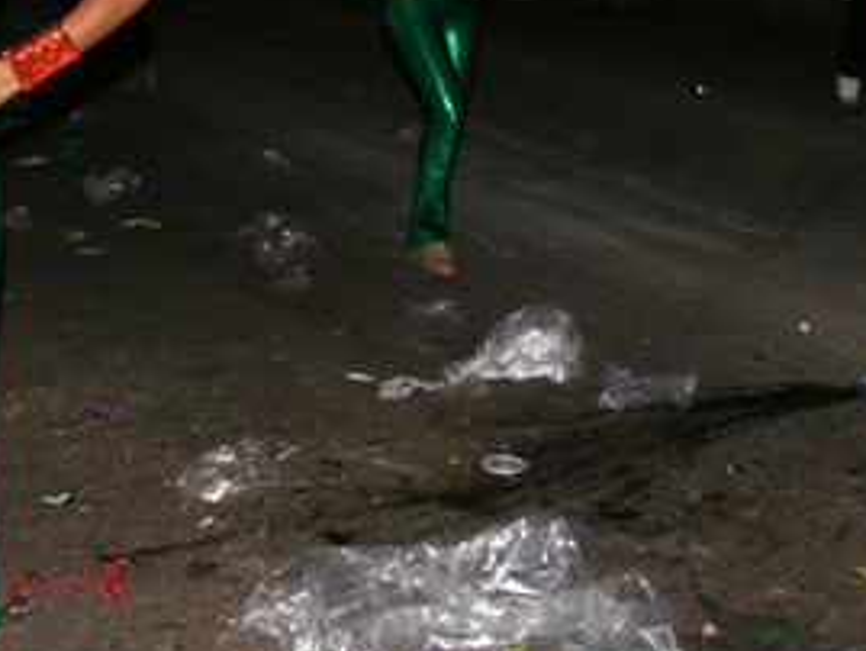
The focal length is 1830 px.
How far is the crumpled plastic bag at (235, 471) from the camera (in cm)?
507.0
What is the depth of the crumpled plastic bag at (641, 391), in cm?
571.9
